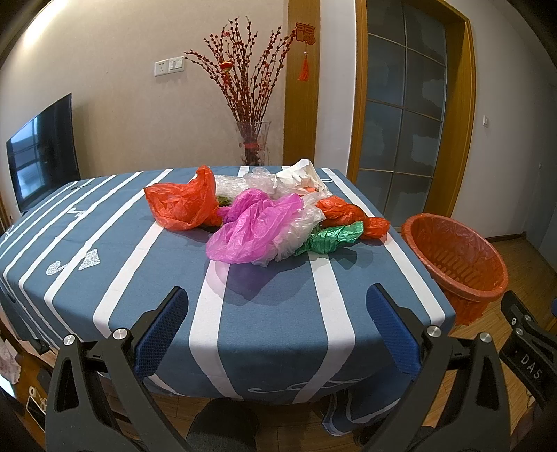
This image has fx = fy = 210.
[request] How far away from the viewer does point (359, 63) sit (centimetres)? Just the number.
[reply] 79.5
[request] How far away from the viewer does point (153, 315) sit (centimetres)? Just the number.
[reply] 7.8
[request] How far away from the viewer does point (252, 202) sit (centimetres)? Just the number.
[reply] 28.5
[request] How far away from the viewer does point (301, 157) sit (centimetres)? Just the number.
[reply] 105.5
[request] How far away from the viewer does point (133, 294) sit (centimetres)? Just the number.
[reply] 20.4
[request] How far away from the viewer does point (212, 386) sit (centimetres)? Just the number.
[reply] 21.4
